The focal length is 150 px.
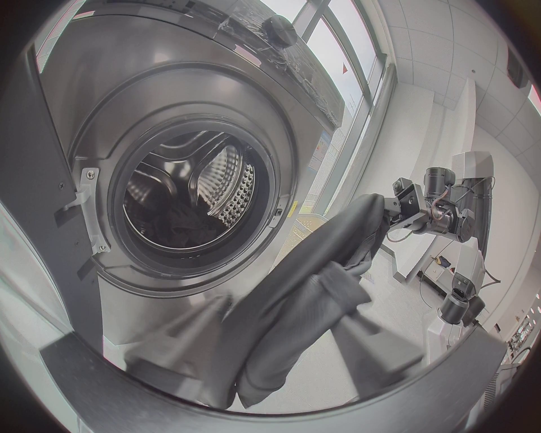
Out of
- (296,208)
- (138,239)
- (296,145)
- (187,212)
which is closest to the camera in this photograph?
(138,239)

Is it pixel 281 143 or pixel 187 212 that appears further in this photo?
pixel 187 212

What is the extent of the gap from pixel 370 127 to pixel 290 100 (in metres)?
2.272

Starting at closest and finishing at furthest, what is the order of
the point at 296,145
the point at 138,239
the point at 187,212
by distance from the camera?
the point at 138,239, the point at 296,145, the point at 187,212

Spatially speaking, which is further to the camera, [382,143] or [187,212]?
[382,143]

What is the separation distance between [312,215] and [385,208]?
806 millimetres

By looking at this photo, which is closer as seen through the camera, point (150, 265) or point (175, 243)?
point (150, 265)

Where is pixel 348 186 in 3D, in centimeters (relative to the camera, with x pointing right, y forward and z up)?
(116.1, 198.6, 44.3)

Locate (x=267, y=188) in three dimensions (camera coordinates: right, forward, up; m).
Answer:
(-0.005, 0.332, 0.063)

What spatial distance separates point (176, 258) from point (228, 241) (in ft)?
0.473

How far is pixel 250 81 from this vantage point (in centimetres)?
16.7

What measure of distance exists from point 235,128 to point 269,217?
235mm

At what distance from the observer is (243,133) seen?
213mm

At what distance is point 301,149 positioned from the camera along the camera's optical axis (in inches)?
12.56

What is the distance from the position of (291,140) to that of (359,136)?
6.812 ft

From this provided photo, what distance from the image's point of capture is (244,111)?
0.197m

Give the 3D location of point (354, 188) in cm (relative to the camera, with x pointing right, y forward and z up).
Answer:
(130.7, 204.1, 42.6)

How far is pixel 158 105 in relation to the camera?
12.0 cm

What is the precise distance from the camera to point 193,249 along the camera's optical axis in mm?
354

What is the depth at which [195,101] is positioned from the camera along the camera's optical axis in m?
0.147

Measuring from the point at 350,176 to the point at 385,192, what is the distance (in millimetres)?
566

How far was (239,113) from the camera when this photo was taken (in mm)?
194

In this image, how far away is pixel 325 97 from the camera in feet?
0.866
